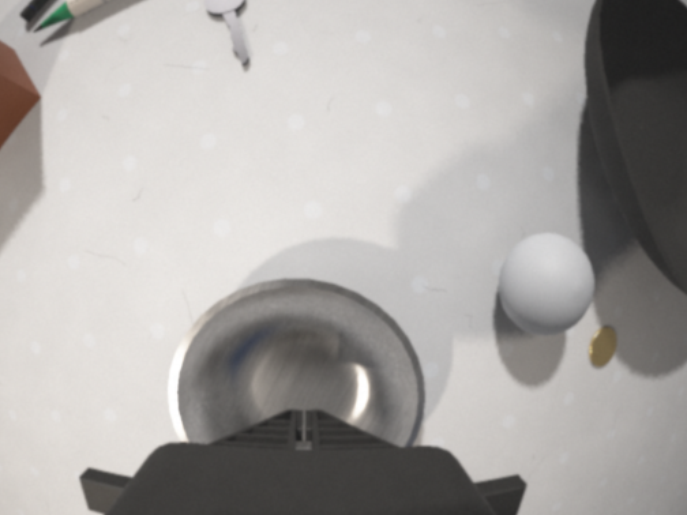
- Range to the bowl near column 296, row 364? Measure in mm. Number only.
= 151
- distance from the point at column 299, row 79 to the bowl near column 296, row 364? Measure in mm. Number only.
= 125
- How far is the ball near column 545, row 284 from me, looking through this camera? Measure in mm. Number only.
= 123
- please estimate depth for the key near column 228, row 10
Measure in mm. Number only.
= 146
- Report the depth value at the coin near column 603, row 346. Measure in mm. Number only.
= 166
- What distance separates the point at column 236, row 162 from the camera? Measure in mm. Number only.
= 151
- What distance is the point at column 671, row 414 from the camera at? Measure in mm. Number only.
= 178
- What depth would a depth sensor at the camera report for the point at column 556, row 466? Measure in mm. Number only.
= 168
